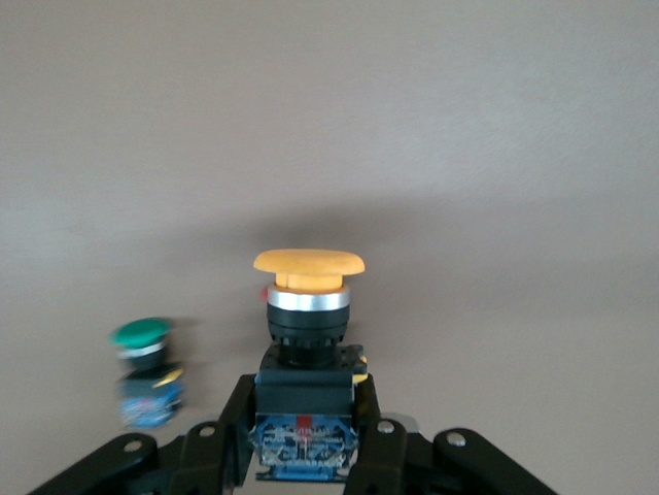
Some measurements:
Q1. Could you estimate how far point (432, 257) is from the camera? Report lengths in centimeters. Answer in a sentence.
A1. Point (432, 257) sits 28.5 cm from the camera.

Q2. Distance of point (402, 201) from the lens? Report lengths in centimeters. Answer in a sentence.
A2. The camera sees point (402, 201) at a depth of 28.1 cm.

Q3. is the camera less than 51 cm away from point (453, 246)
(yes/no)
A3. yes

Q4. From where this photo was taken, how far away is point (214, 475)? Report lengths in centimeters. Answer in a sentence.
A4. The camera is separated from point (214, 475) by 9.0 cm.

